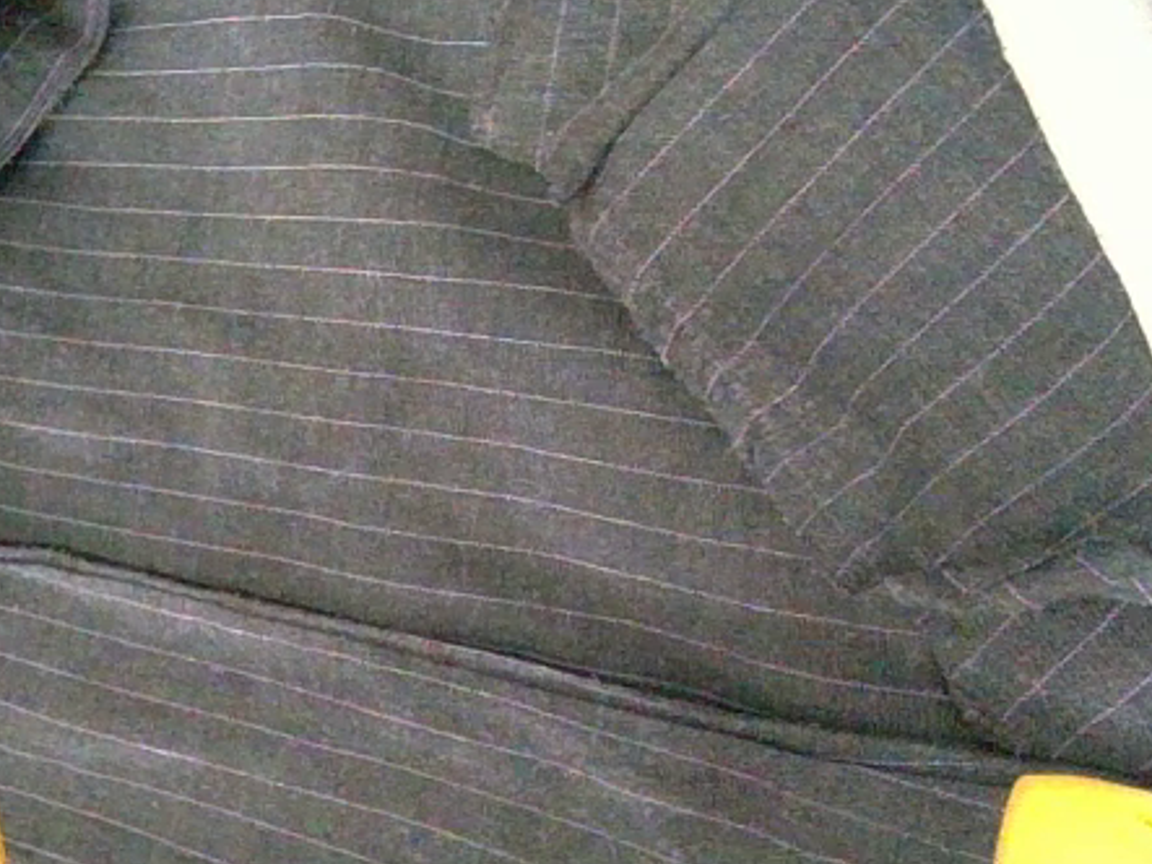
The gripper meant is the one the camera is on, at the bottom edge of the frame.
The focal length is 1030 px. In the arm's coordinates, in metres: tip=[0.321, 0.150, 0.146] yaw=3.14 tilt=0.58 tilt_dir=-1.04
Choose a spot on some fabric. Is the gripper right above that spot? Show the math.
Fabric: pixel (497, 495)
Where the gripper would land: (693, 629)
Gap right in the picture ≈ -0.044 m
Gap up in the picture ≈ 0.029 m
Picture right, in the arm's axes = (cos(yaw), sin(yaw)) = (cos(3.14), sin(3.14)) = (-1.000, 0.002)
Picture up, in the arm's axes = (-sin(yaw), cos(yaw)) = (-0.002, -1.000)
Move = gap right × picture right + gap up × picture up = -0.044 × (-1.000, 0.002) + 0.029 × (-0.002, -1.000) = (0.044, -0.029) m
Target = tip + move = (0.321, 0.150) + (0.044, -0.029) = (0.365, 0.121) m
Distance to move = √(0.044² + (-0.029)²) = 0.053 m
Lined up (within 0.02 m)? 0.053 ≥ 0.02, so no
